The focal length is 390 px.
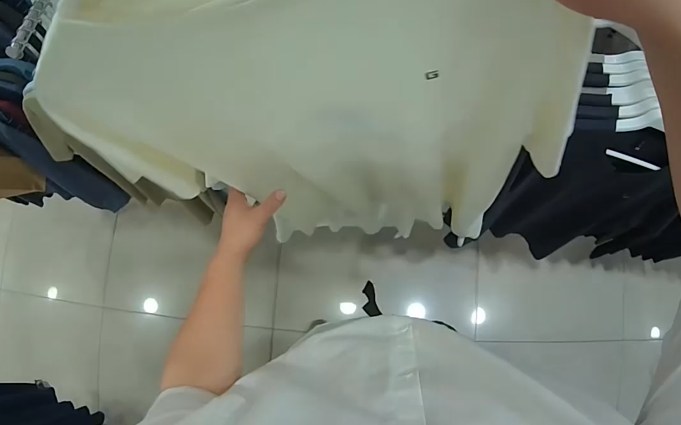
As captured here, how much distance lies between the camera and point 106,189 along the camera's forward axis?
3.325ft

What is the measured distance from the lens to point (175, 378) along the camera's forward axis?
0.414 metres

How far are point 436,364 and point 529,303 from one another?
1284 mm

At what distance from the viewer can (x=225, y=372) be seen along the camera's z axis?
1.425 ft

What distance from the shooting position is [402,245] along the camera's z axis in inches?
56.87

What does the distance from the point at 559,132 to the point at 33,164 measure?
45.49 inches

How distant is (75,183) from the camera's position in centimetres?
94.0

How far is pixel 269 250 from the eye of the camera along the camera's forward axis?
140.3cm

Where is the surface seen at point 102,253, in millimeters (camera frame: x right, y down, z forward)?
(-1019, 151, 1455)

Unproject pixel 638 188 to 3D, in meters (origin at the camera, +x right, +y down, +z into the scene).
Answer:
(0.584, -0.068, 0.604)

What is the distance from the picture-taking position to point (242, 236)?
51.3 cm

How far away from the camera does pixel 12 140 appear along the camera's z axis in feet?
2.430

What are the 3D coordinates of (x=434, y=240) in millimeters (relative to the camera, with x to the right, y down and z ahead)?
(332, 94, 1357)

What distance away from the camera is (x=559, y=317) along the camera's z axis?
140.9 cm
